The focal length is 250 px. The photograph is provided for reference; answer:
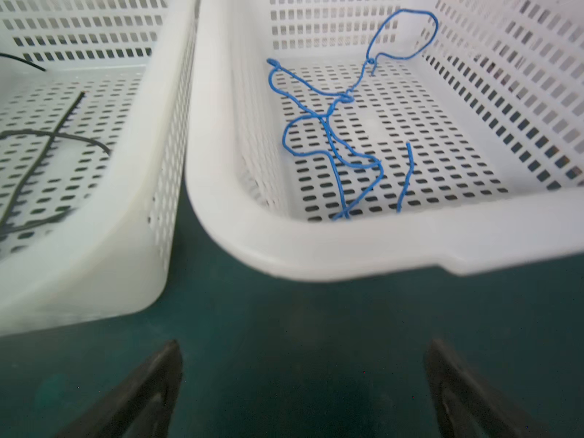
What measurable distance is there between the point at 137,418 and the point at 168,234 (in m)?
0.092

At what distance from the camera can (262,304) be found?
151mm

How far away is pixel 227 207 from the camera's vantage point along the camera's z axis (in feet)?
0.205

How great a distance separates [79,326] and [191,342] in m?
0.066

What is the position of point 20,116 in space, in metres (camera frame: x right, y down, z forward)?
(-0.258, -0.092, 0.245)

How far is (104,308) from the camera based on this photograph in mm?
115

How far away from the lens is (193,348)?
140mm

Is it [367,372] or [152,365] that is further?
[367,372]

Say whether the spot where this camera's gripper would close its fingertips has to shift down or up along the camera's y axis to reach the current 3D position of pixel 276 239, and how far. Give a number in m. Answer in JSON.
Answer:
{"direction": "up", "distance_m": 0.043}

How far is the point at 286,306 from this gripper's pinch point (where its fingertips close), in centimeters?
5.5

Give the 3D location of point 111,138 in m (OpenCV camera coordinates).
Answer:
(-0.163, -0.068, 0.229)

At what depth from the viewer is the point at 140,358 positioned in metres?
0.138

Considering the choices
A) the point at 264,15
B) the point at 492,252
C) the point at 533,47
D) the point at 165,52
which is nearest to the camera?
the point at 492,252

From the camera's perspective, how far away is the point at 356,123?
240 millimetres

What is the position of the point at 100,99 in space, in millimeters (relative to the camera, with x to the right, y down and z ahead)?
(-198, -116, 261)

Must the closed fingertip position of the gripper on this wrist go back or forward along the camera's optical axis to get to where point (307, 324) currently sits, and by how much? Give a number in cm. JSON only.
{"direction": "forward", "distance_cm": 4.9}

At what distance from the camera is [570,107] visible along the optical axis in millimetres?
165

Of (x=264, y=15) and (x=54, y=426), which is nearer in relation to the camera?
(x=54, y=426)

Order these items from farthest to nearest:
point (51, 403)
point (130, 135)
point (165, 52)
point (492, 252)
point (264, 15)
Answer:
point (264, 15)
point (51, 403)
point (165, 52)
point (130, 135)
point (492, 252)

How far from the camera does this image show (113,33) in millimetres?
273

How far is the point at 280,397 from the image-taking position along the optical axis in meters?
0.127

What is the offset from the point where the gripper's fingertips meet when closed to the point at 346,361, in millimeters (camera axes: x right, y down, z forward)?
(26, 25, 39)

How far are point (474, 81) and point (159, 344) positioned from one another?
1.090 ft

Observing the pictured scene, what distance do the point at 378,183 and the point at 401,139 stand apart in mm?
62

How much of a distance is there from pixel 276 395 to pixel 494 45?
12.47 inches

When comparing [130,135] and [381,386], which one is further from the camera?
[381,386]

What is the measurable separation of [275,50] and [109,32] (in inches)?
7.15
